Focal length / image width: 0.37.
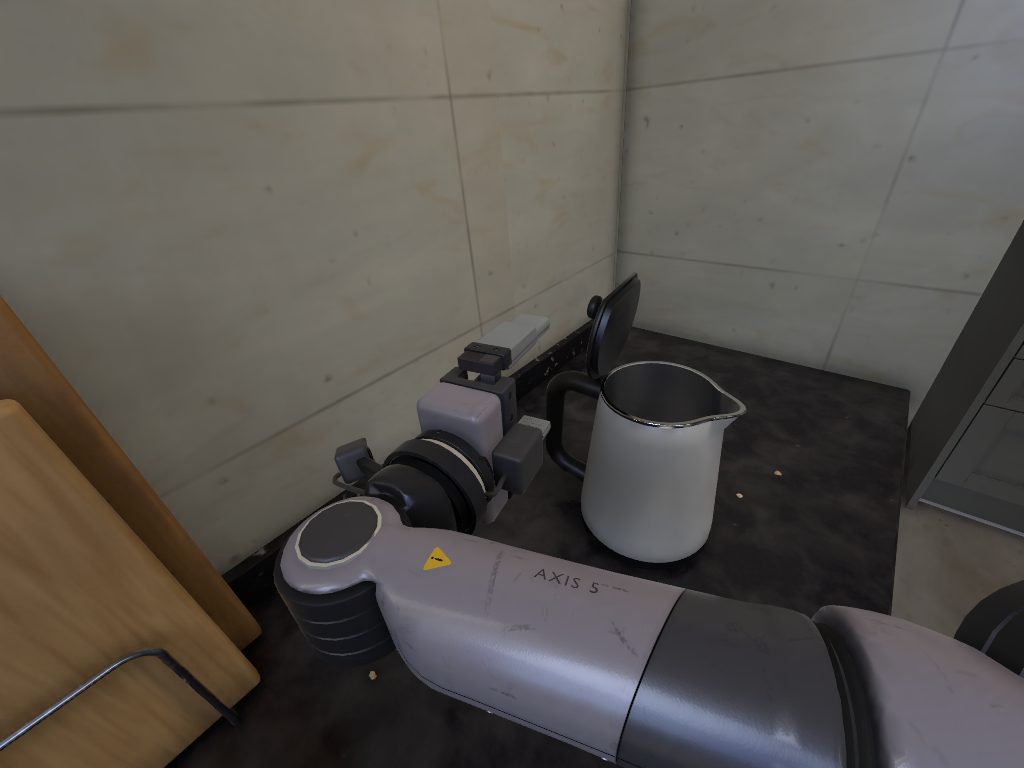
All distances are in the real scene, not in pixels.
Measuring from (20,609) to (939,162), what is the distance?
1037 millimetres

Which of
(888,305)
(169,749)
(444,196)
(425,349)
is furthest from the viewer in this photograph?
(888,305)

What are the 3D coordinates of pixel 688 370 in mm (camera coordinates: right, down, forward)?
(196, -15, 456)

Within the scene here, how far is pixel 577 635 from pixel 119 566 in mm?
321

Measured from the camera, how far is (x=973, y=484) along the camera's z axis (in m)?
1.241

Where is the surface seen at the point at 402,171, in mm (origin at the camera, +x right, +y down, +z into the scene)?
(-127, -246, 475)

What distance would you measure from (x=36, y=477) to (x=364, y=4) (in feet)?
1.527

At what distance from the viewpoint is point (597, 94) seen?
2.329ft

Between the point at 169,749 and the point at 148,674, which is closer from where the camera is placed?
the point at 148,674

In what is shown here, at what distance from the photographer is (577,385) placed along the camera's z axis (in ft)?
1.537

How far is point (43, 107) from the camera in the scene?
269 mm

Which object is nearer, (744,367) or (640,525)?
(640,525)

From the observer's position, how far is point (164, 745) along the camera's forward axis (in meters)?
0.340

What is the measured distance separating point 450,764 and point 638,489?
11.23 inches

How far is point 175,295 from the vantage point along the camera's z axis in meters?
0.350

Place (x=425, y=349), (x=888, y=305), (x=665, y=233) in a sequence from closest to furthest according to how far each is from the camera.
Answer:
(x=425, y=349) < (x=888, y=305) < (x=665, y=233)

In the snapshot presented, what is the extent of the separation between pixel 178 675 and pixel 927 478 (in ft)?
6.132

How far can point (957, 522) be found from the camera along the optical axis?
133.0 cm

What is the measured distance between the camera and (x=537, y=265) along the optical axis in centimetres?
72.2

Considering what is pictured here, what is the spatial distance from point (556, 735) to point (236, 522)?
1.433ft

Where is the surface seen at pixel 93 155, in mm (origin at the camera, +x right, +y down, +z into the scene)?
(-297, -162, 291)

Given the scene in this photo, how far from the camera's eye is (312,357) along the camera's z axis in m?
0.458

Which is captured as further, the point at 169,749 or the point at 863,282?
the point at 863,282
